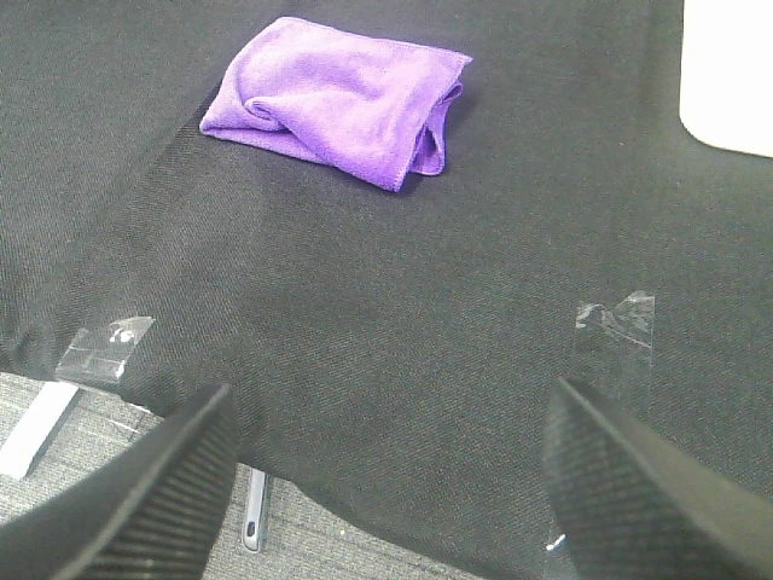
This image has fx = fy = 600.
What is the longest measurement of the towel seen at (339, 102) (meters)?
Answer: 0.181 meters.
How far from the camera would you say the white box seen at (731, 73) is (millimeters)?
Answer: 479 millimeters.
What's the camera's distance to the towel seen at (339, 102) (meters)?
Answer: 0.468 meters.
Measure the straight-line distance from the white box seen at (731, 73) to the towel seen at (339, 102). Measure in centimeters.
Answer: 30.8 centimeters.
